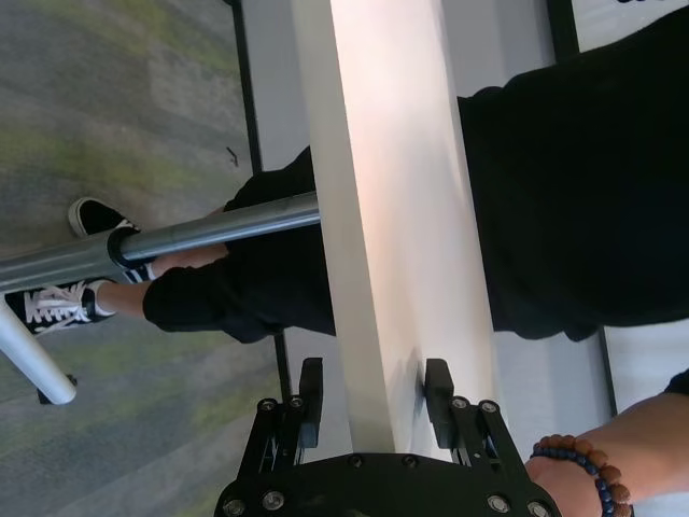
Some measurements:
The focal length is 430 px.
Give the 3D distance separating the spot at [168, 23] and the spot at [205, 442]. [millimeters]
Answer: 1202 millimeters
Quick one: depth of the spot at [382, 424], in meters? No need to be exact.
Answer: 0.14 meters
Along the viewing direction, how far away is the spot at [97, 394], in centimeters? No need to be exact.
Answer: 91 centimeters
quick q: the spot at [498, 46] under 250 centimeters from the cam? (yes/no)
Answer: Yes
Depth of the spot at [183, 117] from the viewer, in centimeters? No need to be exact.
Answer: 124 centimeters
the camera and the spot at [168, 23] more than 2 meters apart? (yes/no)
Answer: No
